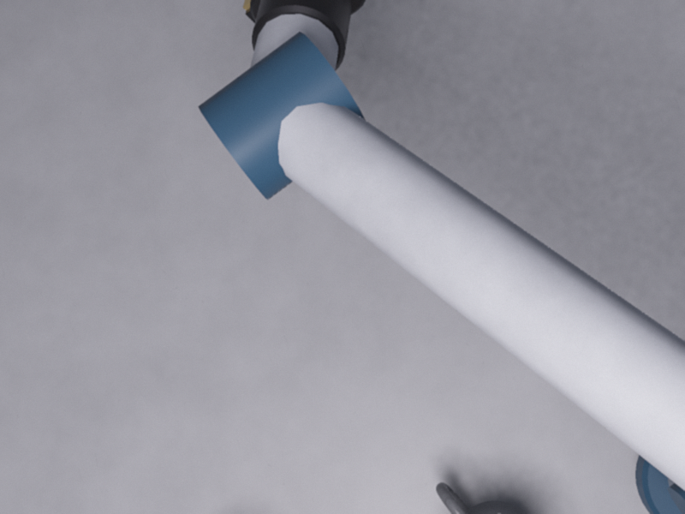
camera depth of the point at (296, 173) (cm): 49.6
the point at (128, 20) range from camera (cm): 87.2
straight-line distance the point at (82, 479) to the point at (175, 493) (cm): 9.5
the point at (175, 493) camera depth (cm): 77.9
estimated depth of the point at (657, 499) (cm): 68.6
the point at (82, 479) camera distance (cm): 79.4
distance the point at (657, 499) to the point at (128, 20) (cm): 69.5
